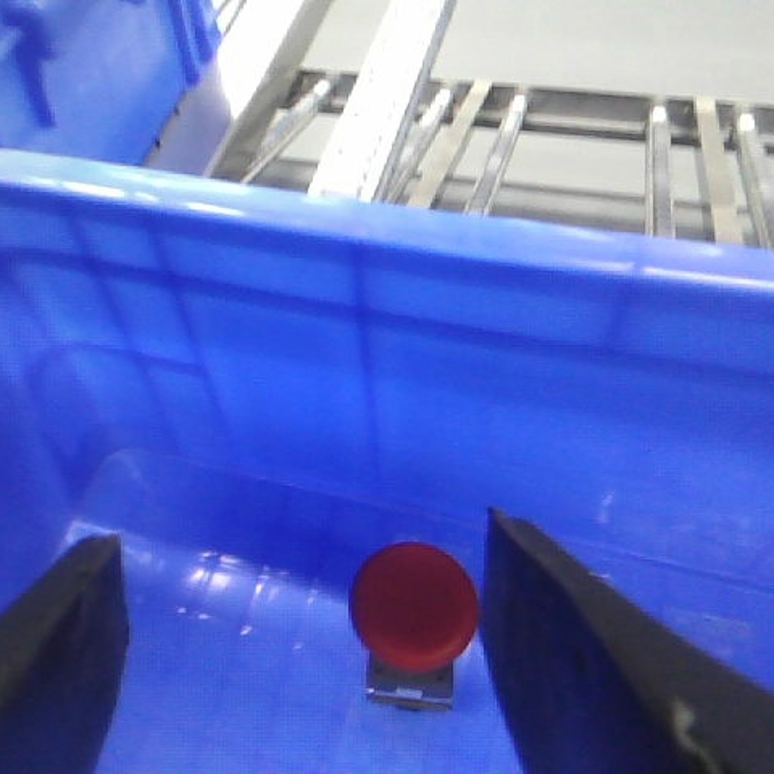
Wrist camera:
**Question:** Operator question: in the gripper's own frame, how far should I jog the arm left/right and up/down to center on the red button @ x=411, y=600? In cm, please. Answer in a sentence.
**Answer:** The sideways and vertical offset from the gripper's axis to the red button @ x=411, y=600 is 3.4 cm to the right and 7.9 cm down.

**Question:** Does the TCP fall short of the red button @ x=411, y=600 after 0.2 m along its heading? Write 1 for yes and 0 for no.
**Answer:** 0

